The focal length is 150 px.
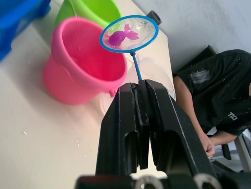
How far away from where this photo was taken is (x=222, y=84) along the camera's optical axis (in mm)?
792

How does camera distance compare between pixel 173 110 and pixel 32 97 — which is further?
pixel 32 97

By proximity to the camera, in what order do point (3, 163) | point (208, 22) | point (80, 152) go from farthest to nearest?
point (208, 22) > point (80, 152) > point (3, 163)

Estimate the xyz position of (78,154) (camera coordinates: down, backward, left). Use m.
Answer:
(0.090, -0.224, 0.070)

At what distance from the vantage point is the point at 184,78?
773 mm

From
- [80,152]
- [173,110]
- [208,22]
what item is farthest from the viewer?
[208,22]

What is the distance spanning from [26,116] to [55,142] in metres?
0.052

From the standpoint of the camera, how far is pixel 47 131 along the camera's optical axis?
208 millimetres

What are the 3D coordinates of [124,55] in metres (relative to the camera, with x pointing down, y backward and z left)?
(-0.057, -0.236, 0.003)

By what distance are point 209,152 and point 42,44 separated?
826 mm

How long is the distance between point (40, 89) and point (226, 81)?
33.69 inches

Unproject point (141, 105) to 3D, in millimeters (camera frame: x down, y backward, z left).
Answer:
(5, -69, -7)

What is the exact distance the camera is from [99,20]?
9.56 inches

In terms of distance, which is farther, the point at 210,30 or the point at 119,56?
the point at 210,30

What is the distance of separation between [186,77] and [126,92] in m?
0.769

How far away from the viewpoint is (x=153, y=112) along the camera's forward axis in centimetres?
6.6

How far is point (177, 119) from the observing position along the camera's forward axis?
6.2cm

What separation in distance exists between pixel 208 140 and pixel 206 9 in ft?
2.104

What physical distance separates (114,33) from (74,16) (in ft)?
0.285

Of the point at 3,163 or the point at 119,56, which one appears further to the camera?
the point at 119,56

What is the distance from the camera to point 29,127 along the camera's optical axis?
19.7 cm

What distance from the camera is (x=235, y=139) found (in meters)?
0.869

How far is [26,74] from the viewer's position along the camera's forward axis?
8.73 inches
